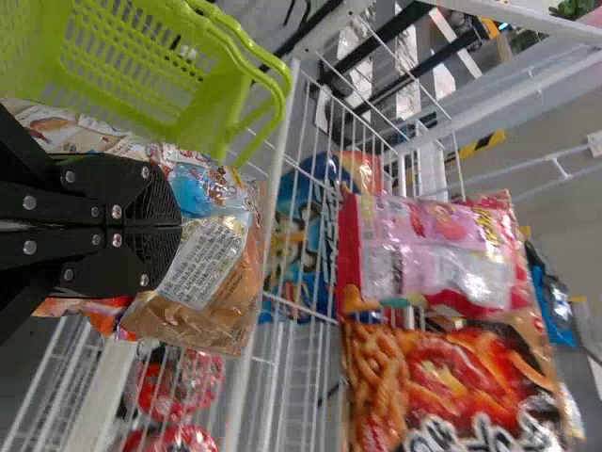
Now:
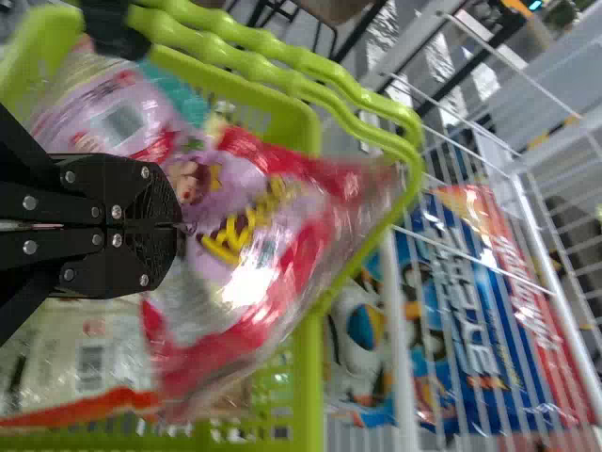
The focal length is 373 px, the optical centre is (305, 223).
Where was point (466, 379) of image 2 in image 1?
[324, 286]
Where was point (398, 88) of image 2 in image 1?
[361, 73]
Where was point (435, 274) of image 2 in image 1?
[322, 213]
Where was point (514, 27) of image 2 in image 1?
[466, 41]
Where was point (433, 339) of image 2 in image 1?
[308, 257]
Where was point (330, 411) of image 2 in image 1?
hidden
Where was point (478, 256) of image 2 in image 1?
hidden
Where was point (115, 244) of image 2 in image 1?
on the gripper
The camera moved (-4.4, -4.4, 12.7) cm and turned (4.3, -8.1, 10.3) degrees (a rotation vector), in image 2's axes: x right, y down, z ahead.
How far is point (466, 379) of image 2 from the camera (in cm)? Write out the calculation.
Same point in image 1: (324, 286)
Lens distortion: small
Without the rotation = (324, 286) rotated by (-4.3, 8.1, -10.3) degrees = (392, 307)
Shift in x = 392 − 466 = -74 px
Pixels from centre = 392 − 305 = 87 px
Depth = (focal length × move right − pixels from centre × move ahead) ÷ shift = (373 × (-4.4) − 87 × 12.7) ÷ (-74) = (-1641.2 − 1104.9) ÷ (-74) = -2746.1 ÷ (-74) = 37.1 cm
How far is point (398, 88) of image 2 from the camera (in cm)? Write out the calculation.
Same point in image 1: (361, 73)
Lens distortion: small
Without the rotation = (361, 73) rotated by (-4.3, 8.1, -10.3) degrees = (388, 89)
Shift in x = 388 − 398 = -10 px
Pixels from centre = 388 − 305 = 83 px
Depth = (focal length × move right − pixels from centre × move ahead) ÷ shift = (373 × (-4.4) − 83 × 12.7) ÷ (-10) = (-1641.2 − 1054.1) ÷ (-10) = -2695.3 ÷ (-10) = 269.5 cm
